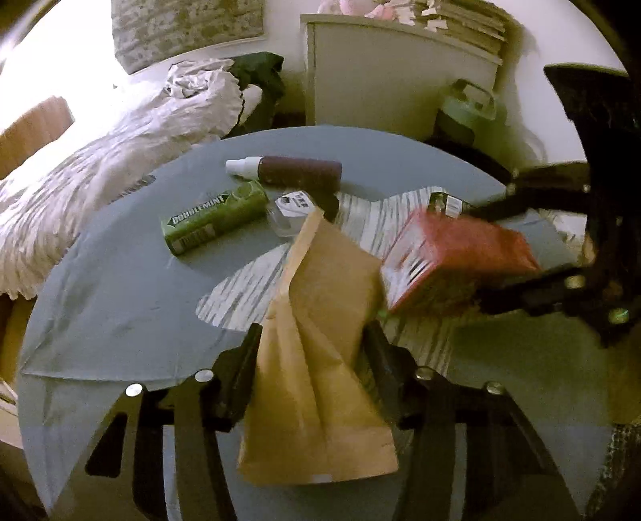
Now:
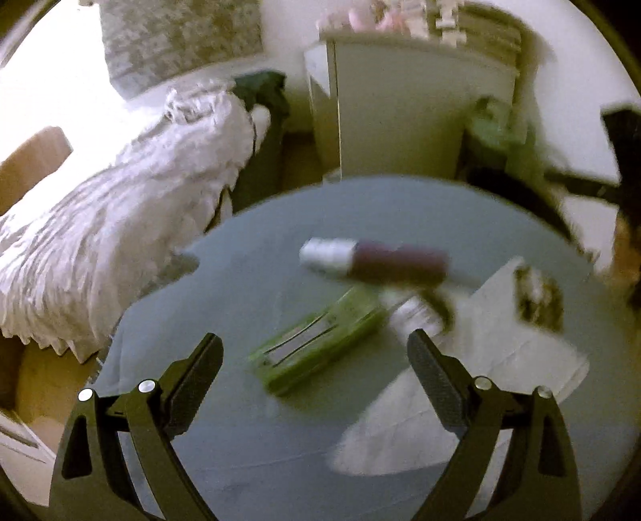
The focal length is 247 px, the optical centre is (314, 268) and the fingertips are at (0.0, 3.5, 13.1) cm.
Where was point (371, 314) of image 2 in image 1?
[256, 197]
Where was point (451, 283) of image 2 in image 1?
[351, 193]
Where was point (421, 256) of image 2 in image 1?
[313, 164]
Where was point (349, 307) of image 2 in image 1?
[238, 191]
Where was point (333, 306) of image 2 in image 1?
[229, 191]
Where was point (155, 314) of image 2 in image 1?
[115, 210]
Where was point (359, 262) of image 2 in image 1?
[265, 168]
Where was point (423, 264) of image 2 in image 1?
[313, 169]
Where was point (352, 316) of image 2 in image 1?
[238, 197]
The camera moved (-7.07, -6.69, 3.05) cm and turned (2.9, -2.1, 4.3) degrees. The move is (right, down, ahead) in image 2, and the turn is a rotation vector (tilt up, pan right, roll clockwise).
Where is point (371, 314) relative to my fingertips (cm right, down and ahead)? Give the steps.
In image 1: (256, 197)
Lens distortion: small
With the camera's turn undone = (256, 197) rotated by (-2.9, 2.1, -4.3) degrees = (262, 215)
Parallax in x = 262 − 371 = -109 px
Pixels from centre = 262 − 314 = -52 px
Depth = (focal length × move right − pixels from centre × move ahead) / parallax = (247 × (-7.07) − (-52) × 3.05) / (-109) = (-1746.29 − (-158.6)) / (-109) = -1587.69 / (-109) = 14.6 cm
Right of the camera ≈ 3.5 cm
Down from the camera ≈ 2.8 cm
Offset = (right, down, depth) − fingertips = (3.5, 2.8, 14.6) − (0.0, 3.5, 13.1) = (3.5, -0.7, 1.5) cm
Is that point where the fingertips would close? no
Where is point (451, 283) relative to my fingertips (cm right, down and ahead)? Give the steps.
In image 1: (351, 193)
Lens distortion: too large to triangulate
Depth ≈ 17.0 cm
Right of the camera ≈ 10.6 cm
Down from the camera ≈ 1.1 cm
Offset = (right, down, depth) − fingertips = (10.6, 1.1, 17.0) − (0.0, 3.5, 13.1) = (10.6, -2.4, 3.9) cm
Is that point where the fingertips would close? no
